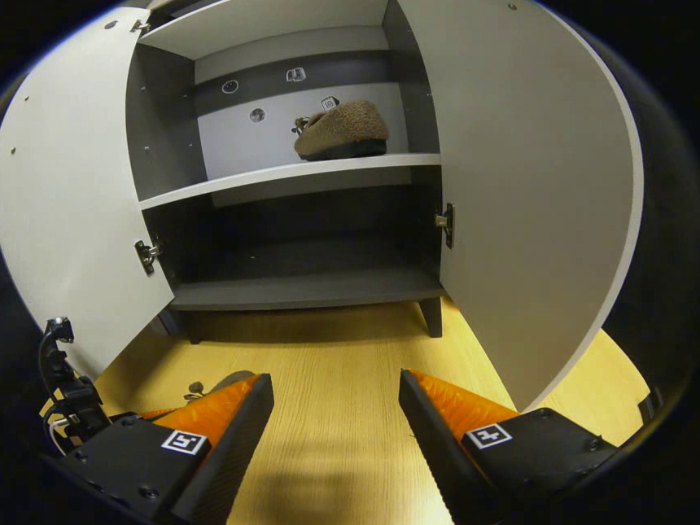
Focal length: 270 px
pixel (x=115, y=187) range from camera: 25.0 centimeters
spatial distance pixel (x=470, y=400) to pixel (x=233, y=96): 72.5 centimeters
pixel (x=233, y=96) range from camera: 45.9 centimeters
pixel (x=309, y=224) distance to camera: 63.3 centimeters
nearest to cam (pixel (x=444, y=241)|pixel (x=273, y=342)): pixel (x=444, y=241)
pixel (x=198, y=129) camera distance: 48.9 centimeters
measured depth of pixel (x=470, y=400): 9.6 centimeters
